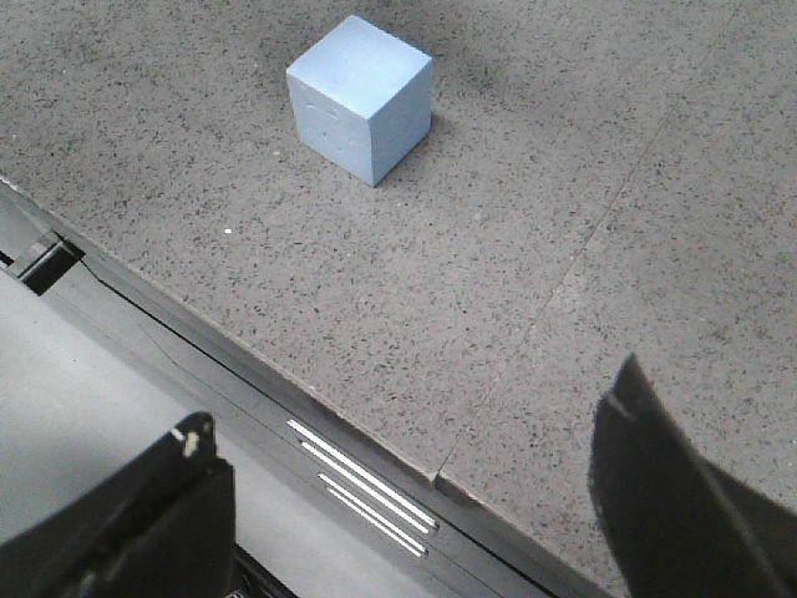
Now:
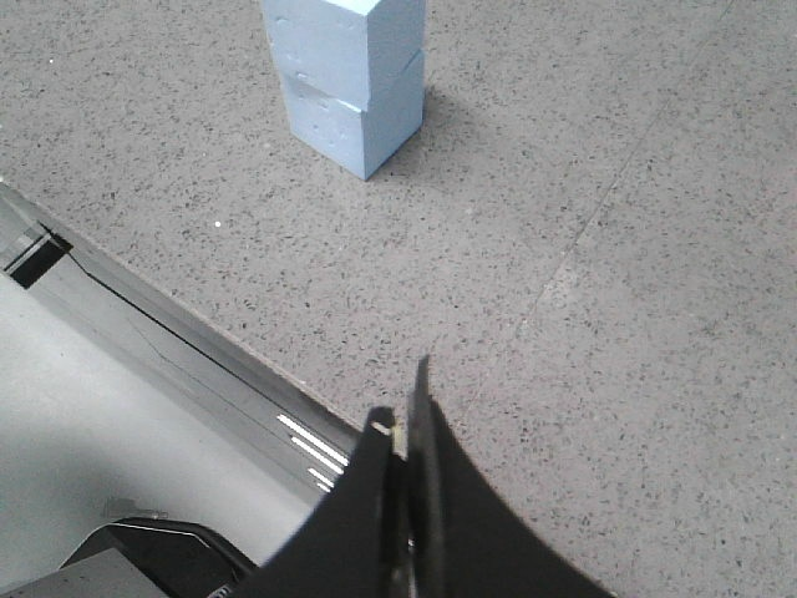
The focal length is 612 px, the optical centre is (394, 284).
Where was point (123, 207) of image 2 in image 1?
[135, 215]
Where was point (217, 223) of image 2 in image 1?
[227, 230]
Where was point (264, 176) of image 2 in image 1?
[274, 183]
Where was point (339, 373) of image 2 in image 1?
[348, 378]
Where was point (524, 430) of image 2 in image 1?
[534, 435]
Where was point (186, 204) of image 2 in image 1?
[196, 212]
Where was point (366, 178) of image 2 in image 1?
[375, 185]
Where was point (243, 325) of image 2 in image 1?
[253, 331]
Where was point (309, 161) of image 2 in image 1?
[318, 168]
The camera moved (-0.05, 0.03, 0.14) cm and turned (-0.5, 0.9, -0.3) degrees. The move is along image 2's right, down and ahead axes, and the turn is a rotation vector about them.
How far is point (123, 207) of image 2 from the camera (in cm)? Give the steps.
Same point in image 1: (135, 215)
Lens distortion: small
Corrected for the turn = (135, 215) rotated by (0.5, -0.9, 0.3) degrees = (124, 208)
Disparity in x = 124 - 123 = 1 px, too small to triangulate
Depth: about 36.2 cm
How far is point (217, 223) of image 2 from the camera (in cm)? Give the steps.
Same point in image 1: (227, 230)
Lens distortion: small
Corrected for the turn = (227, 230) rotated by (0.5, -0.9, 0.3) degrees = (217, 223)
Disparity in x = 217 - 217 = 0 px, too small to triangulate
Depth: about 35.7 cm
